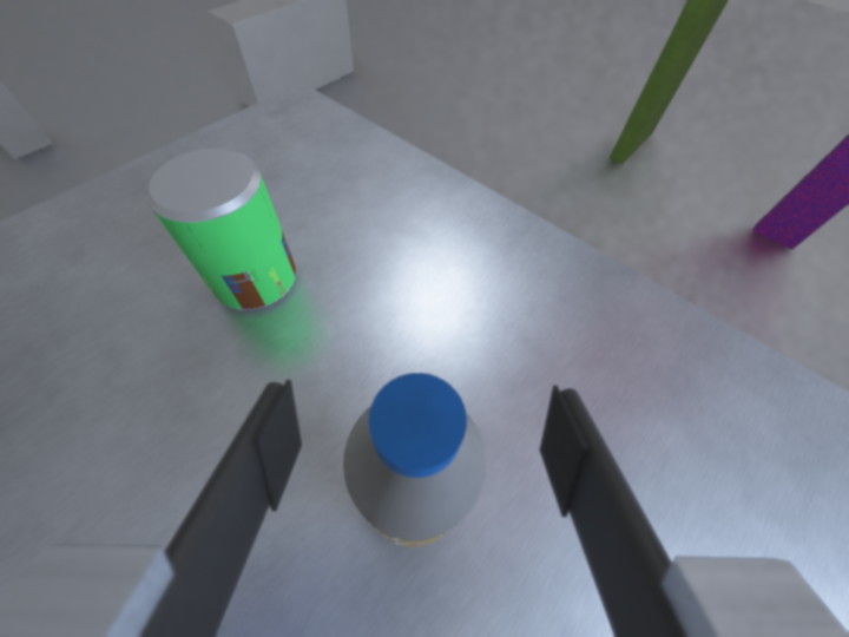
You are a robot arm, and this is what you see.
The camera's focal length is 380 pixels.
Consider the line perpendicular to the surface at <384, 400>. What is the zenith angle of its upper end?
about 0°
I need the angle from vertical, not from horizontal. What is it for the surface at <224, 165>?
about 90°
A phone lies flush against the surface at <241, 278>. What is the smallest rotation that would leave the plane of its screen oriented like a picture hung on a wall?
about 0°
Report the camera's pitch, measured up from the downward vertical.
about 32°
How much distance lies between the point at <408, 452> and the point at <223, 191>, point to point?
about 22.8 cm
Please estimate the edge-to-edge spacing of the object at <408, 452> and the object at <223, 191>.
about 16.8 cm
